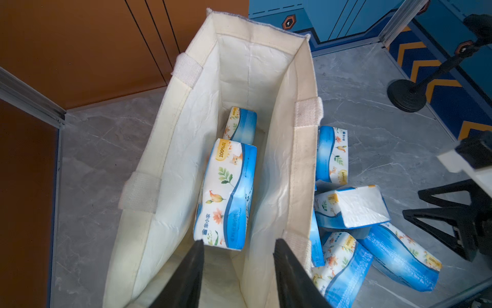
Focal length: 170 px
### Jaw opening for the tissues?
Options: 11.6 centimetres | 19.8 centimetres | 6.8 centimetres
6.8 centimetres

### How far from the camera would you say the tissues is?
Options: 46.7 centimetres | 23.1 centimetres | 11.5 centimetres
23.1 centimetres

